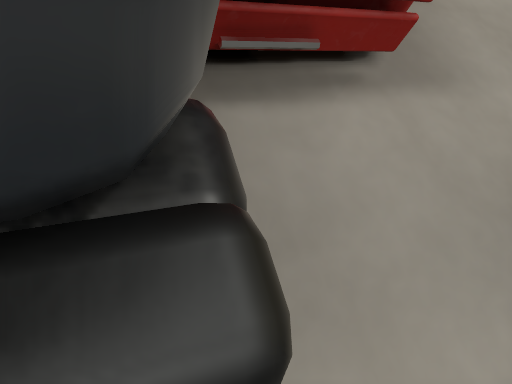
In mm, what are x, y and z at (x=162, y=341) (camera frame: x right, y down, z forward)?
(-47, 76, 189)

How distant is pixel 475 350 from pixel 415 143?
0.448 metres

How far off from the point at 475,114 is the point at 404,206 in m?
0.428

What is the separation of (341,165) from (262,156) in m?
0.172

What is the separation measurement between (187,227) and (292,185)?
19.92 inches

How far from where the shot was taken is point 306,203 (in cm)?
70.7

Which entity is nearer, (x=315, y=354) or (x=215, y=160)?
(x=215, y=160)

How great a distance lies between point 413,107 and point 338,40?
289 millimetres

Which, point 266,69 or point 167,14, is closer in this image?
point 167,14

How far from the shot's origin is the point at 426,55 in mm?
1063

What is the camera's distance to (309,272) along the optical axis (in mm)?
642

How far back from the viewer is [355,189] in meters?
0.757

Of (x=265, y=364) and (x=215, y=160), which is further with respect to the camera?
(x=215, y=160)

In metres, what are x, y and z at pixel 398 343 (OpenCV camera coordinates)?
(0.239, 0.254, 0.628)

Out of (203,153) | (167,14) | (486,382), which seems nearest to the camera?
(167,14)

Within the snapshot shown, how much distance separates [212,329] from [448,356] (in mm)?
606

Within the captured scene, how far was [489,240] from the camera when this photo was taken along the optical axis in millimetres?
798

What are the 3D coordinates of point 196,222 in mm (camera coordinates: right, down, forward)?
(-36, 19, 228)

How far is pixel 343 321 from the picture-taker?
618 millimetres

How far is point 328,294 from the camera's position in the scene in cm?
63.3

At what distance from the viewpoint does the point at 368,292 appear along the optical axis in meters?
0.657

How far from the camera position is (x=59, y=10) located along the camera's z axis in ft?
0.333

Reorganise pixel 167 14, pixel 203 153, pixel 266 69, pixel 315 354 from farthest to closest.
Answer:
pixel 266 69
pixel 315 354
pixel 203 153
pixel 167 14
